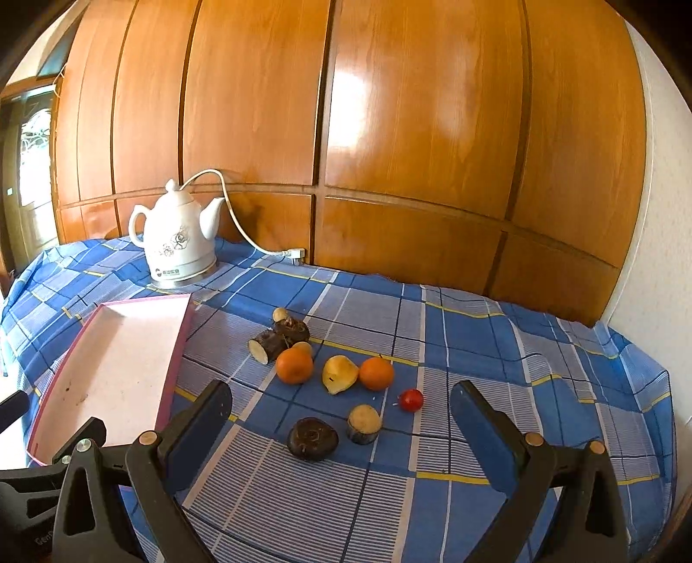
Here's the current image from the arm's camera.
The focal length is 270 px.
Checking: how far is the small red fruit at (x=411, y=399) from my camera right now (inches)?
Close to 10.3 inches.
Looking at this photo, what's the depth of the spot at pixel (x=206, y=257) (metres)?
0.466 metres.
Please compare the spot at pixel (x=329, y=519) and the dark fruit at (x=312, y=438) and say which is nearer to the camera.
The spot at pixel (x=329, y=519) is nearer the lens.
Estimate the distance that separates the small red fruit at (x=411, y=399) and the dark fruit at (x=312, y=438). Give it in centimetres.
Estimated: 11.3 centimetres.
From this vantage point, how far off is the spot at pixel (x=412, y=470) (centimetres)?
It's about 20.5 centimetres away.
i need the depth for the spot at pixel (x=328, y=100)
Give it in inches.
Approximately 15.6 inches.
